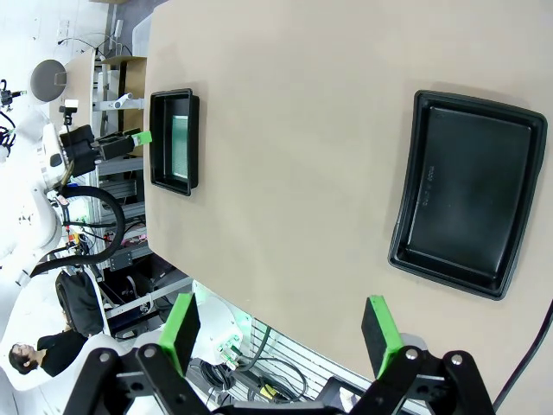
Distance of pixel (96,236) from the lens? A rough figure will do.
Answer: Somewhere near 58 in.
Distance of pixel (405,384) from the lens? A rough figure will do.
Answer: Somewhere near 3 in.
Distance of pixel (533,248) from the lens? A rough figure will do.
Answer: Somewhere near 10 in.
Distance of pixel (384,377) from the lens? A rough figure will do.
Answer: Somewhere near 3 in.
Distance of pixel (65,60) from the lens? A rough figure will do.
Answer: Somewhere near 85 in.
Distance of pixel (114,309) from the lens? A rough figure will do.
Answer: Somewhere near 73 in.
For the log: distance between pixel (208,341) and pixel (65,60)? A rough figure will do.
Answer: ~114 in
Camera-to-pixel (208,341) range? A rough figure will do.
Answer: Close to 29 in.
